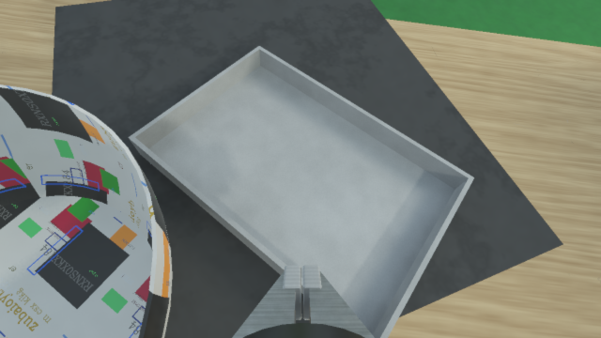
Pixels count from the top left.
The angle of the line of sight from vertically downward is 30°.
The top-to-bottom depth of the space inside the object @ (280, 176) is 0.019 metres.
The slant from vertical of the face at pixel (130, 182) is 17°.
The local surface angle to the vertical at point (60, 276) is 90°.
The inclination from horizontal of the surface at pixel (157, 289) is 89°.
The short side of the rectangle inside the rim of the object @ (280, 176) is 0.132 metres.
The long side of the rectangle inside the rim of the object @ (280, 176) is 0.205 metres.
